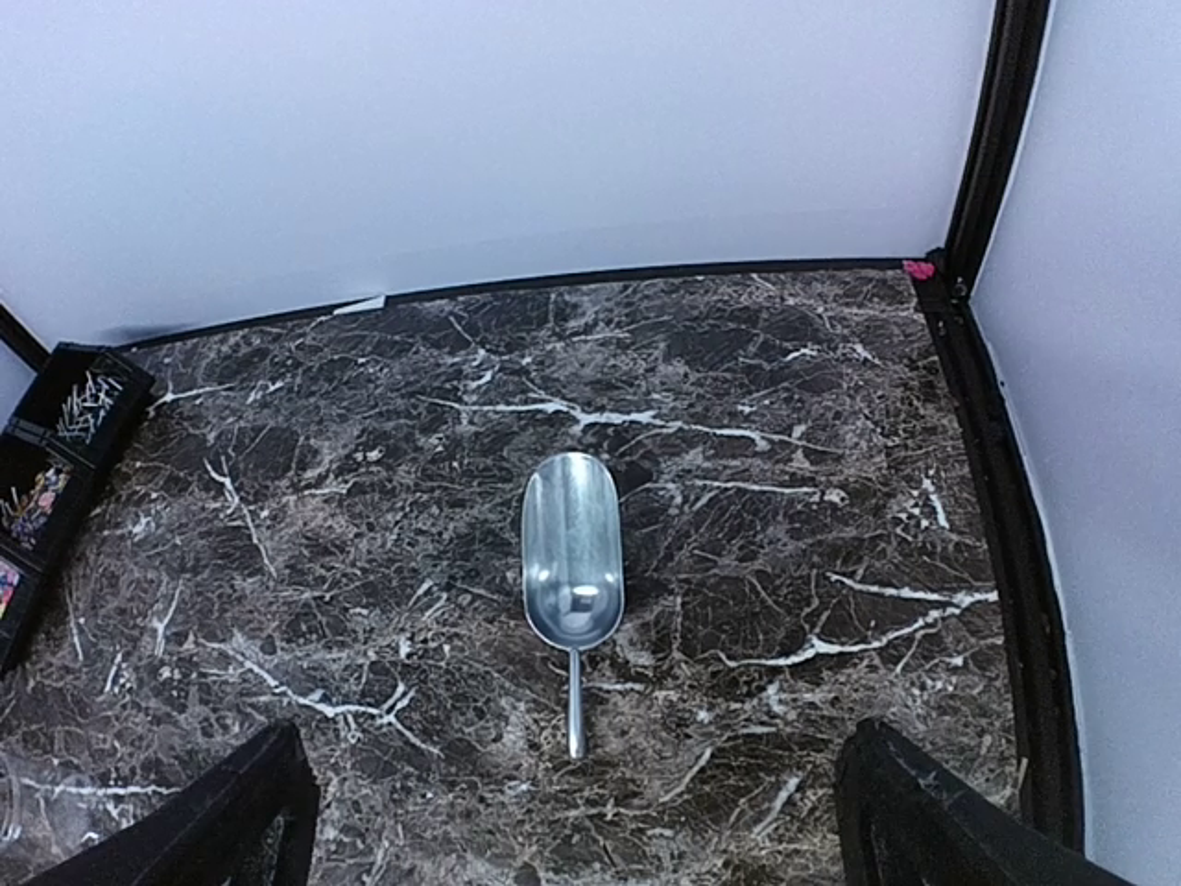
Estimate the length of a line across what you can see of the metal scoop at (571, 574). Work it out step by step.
True size ≈ 18.0 cm
Endpoints: (566, 452), (581, 758)
Size in pixels = √((581 − 566)² + (758 − 452)²) = 306 px
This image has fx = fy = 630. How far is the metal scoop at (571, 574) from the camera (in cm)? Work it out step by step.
Depth = focal length × true size ÷ size in pixels = 630 × 18.0 ÷ 306 = 37.1 cm
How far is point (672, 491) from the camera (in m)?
0.42
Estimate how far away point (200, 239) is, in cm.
55.9
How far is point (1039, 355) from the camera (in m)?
0.39
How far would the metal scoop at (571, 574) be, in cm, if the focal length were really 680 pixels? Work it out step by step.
Depth = focal length × true size ÷ size in pixels = 680 × 18.0 ÷ 306 = 40.0 cm
